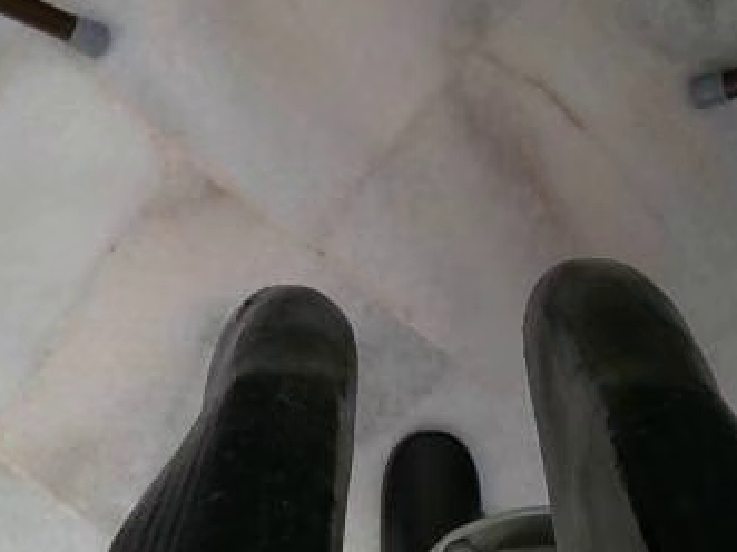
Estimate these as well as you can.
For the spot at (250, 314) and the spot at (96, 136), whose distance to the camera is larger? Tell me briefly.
Farther: the spot at (96, 136)

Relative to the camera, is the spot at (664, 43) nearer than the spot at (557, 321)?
No.

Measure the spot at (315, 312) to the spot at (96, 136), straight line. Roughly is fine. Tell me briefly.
Roughly 630 mm.

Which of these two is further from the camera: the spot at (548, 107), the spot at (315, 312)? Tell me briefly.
I'd go with the spot at (548, 107).

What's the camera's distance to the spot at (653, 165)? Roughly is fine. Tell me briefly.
About 680 mm.

